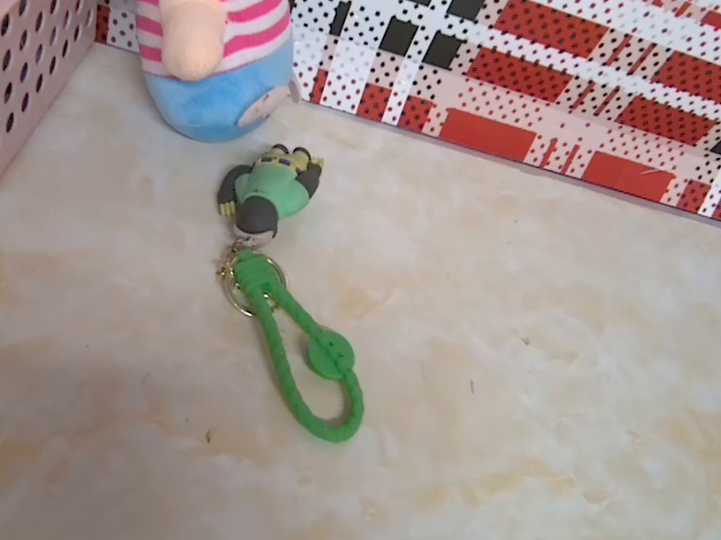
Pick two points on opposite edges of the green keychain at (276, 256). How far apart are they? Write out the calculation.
True span ≈ 13.0 cm
Edge pixels: (259, 157), (307, 429)
Apparent span = √((307 - 259)² + (429 - 157)²) = 276 px
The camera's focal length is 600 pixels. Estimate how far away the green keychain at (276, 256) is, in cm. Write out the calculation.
Depth = focal length × true span / apparent span = 600 × 13.0 / 276 = 28.3 cm
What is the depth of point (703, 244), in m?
0.409
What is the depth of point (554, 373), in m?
0.308
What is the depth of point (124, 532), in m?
0.210
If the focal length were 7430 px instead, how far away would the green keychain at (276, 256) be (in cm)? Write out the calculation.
Depth = focal length × true span / apparent span = 7430 × 13.0 / 276 = 350.0 cm
